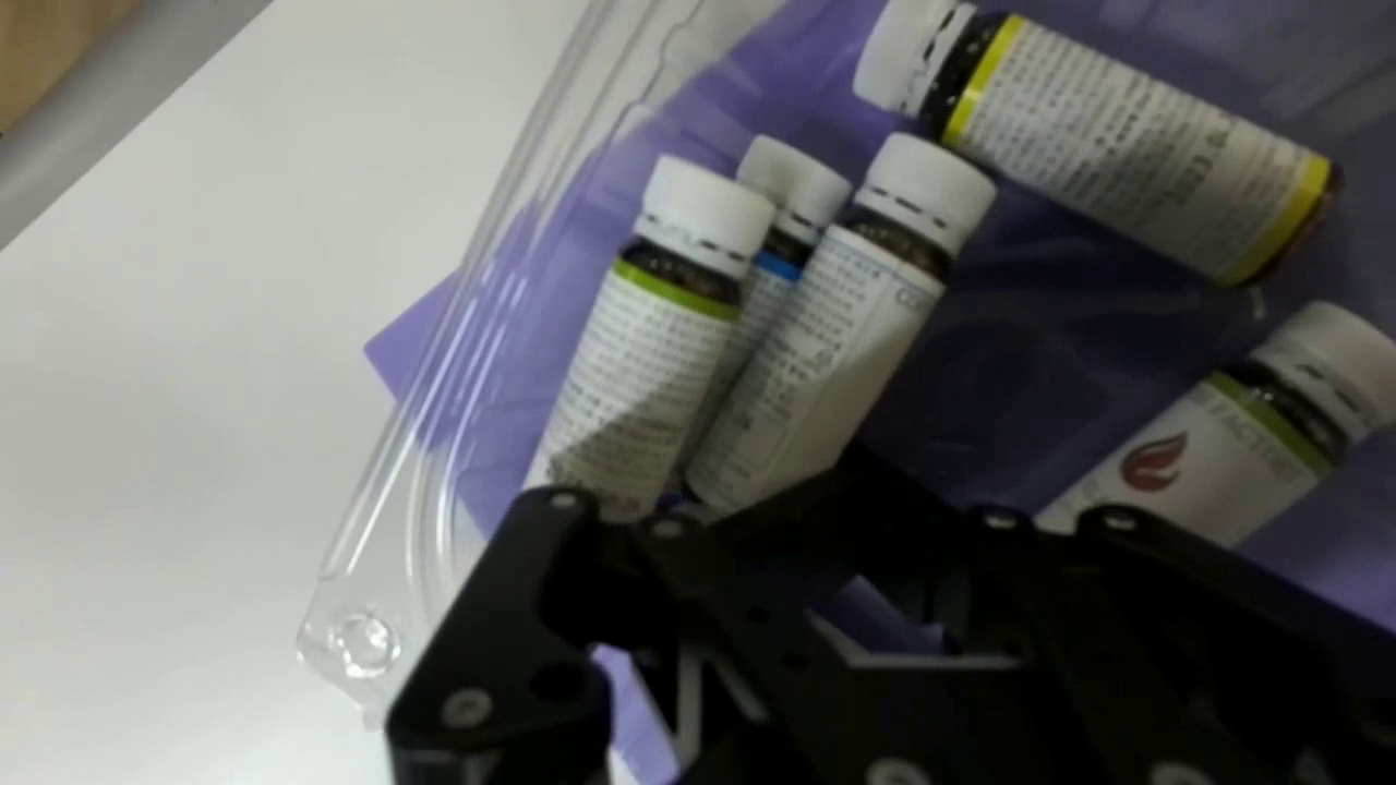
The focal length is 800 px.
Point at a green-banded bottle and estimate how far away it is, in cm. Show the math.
Position in the image: (642, 360)
Edge pixels: (589, 316), (715, 368)
Size in the image = sqrt((715 - 589)^2 + (368 - 316)^2) = 136 px
Real size: about 2.3 cm
Distance = focal length * real size / size in the image = 800 * 2.3 / 136 = 13.5 cm
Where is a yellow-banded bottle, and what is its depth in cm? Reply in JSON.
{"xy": [1140, 153], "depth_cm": 12.4}
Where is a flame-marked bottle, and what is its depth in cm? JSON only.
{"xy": [1201, 469], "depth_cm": 12.7}
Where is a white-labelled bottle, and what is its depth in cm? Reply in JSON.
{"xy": [830, 360], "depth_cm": 13.5}
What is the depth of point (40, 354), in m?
0.23
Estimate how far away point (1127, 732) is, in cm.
7.4
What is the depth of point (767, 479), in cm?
14.3
